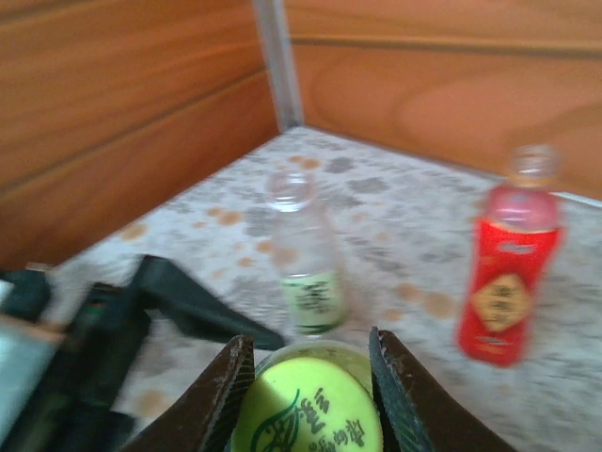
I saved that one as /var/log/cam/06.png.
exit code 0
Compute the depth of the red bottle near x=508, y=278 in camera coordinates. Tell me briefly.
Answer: The camera is 0.274 metres from the red bottle near x=508, y=278.
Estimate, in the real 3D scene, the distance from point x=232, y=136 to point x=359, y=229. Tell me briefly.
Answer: About 0.427 metres.
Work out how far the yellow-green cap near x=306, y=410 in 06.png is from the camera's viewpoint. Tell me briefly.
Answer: Somewhere near 0.072 metres.
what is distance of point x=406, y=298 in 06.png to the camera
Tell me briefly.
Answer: Maybe 0.433 metres.
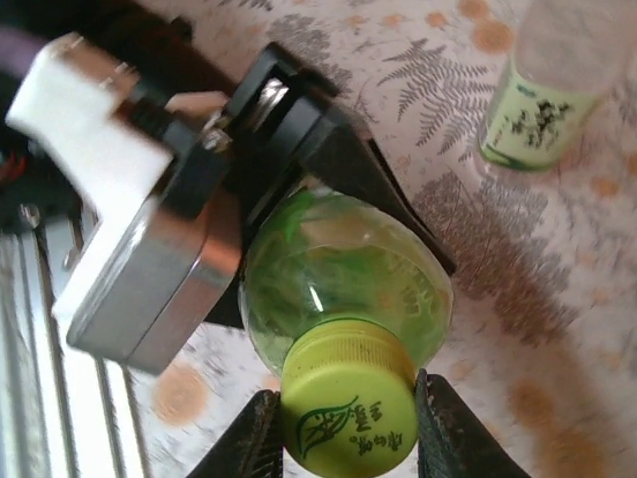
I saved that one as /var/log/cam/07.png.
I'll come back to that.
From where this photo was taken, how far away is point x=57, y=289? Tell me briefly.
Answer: It's roughly 0.353 metres from the lens.
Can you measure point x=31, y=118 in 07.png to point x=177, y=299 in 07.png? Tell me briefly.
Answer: Roughly 0.045 metres.
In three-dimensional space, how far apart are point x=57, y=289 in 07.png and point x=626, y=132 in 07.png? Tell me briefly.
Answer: It comes to 0.481 metres.
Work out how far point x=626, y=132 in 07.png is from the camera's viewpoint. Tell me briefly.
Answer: The depth is 0.370 metres.
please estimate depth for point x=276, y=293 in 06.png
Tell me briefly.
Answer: Estimated at 0.474 metres.
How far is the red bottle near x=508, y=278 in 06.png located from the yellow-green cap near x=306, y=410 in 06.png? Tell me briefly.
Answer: I get 0.254 metres.
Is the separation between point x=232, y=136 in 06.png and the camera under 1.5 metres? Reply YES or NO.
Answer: YES
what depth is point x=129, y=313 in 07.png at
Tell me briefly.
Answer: Its depth is about 0.100 metres.
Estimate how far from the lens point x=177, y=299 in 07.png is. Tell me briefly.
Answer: The camera is 0.100 metres from point x=177, y=299 in 07.png.
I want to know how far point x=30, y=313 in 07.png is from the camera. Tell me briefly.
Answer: 0.346 metres or so.
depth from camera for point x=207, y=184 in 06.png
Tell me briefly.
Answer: Roughly 0.721 metres from the viewpoint.
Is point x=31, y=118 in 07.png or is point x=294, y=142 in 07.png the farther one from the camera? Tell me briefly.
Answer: My answer is point x=294, y=142 in 07.png.
